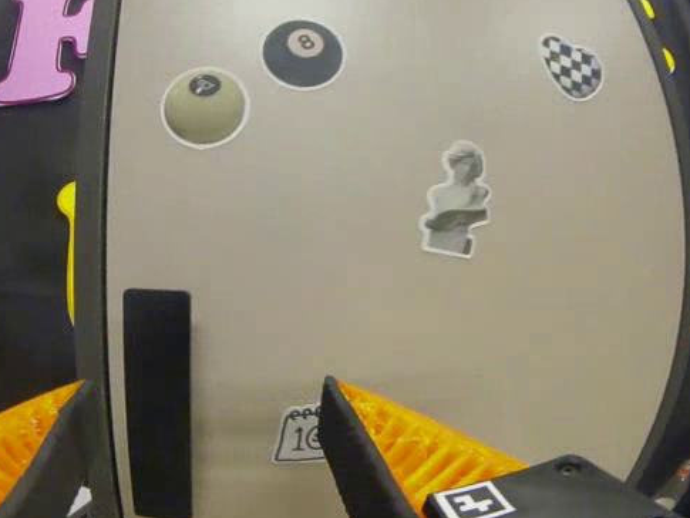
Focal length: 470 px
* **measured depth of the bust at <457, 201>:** 22.3 cm
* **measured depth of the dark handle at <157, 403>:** 19.4 cm
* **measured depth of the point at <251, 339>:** 20.6 cm
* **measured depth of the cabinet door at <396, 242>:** 21.8 cm
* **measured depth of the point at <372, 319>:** 21.6 cm
